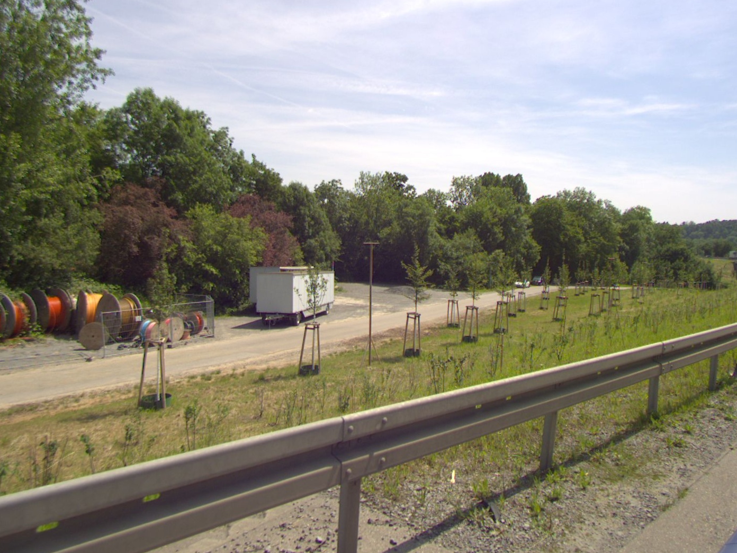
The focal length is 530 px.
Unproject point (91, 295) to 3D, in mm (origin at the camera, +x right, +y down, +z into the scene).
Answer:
(-14618, 951, 26946)

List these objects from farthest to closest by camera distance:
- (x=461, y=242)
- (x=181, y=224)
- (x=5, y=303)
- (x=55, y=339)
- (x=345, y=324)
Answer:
(x=461, y=242) → (x=181, y=224) → (x=345, y=324) → (x=55, y=339) → (x=5, y=303)

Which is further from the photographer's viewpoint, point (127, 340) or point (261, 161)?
point (261, 161)

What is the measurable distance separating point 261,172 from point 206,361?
119 ft

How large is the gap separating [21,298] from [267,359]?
1338 cm

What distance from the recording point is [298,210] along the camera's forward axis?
204 feet

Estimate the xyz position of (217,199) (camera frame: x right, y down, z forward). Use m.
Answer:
(-13.21, -6.48, 45.03)

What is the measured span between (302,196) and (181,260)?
27.6 meters

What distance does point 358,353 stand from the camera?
76.6ft

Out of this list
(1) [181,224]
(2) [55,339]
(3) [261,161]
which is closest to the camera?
(2) [55,339]

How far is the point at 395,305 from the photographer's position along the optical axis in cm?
4884

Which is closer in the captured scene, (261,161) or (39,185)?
(39,185)

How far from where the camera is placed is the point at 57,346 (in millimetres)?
23978

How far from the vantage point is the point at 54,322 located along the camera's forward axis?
26.9 m

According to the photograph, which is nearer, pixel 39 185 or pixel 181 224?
pixel 39 185

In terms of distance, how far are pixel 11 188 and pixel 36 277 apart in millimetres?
4800

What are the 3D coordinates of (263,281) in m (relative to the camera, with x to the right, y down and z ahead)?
(-6.57, 0.27, 32.67)

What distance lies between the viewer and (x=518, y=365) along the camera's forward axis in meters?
16.2

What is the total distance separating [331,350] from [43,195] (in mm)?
17120

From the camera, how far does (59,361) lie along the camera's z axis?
802 inches

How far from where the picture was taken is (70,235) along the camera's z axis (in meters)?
28.2

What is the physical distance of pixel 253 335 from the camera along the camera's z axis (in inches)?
1137

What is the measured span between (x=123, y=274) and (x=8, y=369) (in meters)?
20.1
